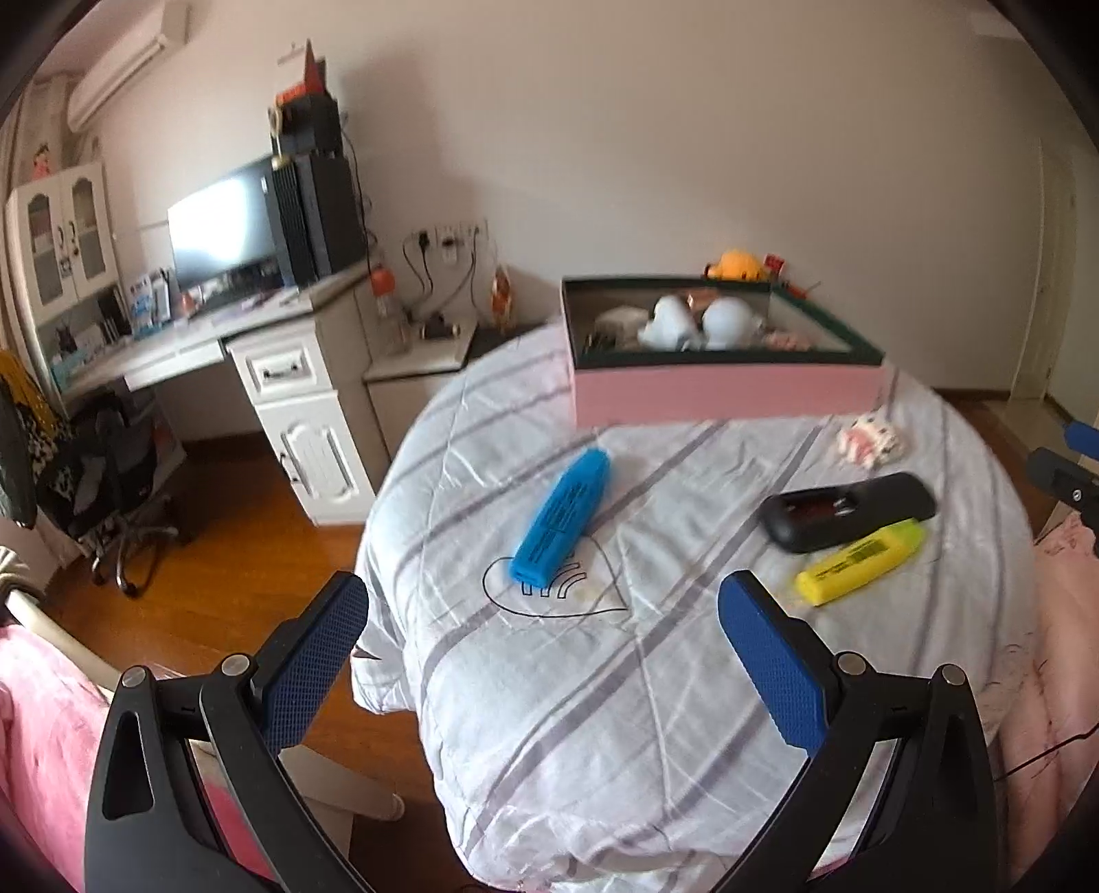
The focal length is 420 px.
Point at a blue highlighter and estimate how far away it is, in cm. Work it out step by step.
Position in the image: (570, 507)
Edge pixels: (543, 506), (583, 530)
Size in pixels = √((583 - 543)² + (530 - 506)²) = 47 px
True size ≈ 2.5 cm
Depth = focal length × true size / size in pixels = 420 × 2.5 / 47 = 22.3 cm
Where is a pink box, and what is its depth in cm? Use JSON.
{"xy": [639, 385], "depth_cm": 29.3}
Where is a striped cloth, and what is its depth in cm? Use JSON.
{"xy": [601, 742], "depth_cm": 13.4}
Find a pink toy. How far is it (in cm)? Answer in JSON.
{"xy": [871, 442], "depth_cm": 24.0}
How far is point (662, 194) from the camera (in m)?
1.16
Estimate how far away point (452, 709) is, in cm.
16.4
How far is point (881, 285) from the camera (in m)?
1.27
